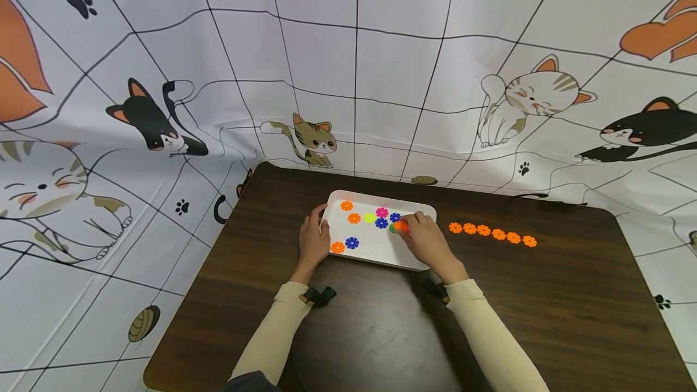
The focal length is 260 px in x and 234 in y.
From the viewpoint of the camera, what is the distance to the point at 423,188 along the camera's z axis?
741mm

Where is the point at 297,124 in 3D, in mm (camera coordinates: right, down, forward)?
(-118, -171, 566)

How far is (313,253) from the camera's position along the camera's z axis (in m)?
0.542

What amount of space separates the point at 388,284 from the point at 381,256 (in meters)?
0.068

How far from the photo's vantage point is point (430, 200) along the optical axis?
0.734 metres

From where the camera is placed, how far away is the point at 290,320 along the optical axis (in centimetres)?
45.2

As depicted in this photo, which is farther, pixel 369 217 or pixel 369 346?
pixel 369 217

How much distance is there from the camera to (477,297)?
0.432 meters

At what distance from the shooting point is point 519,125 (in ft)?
1.629

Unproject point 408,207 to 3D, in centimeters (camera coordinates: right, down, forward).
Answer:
(14.6, 3.3, 68.0)

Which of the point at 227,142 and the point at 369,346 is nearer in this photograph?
the point at 369,346

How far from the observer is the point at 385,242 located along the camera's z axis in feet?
2.069

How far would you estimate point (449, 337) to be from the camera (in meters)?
0.524

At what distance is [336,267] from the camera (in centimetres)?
59.3

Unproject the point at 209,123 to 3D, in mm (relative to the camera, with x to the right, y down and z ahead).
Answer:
(-293, -165, 537)

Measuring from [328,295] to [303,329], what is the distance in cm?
8.6

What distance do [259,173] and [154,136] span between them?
385mm

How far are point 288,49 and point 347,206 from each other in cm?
40.9

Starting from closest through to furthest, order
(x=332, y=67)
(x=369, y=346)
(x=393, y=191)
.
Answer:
1. (x=332, y=67)
2. (x=369, y=346)
3. (x=393, y=191)

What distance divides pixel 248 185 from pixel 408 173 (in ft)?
1.426

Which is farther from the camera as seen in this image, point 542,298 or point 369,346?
point 542,298

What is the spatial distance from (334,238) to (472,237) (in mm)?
343

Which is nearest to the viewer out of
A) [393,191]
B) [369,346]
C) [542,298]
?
[369,346]
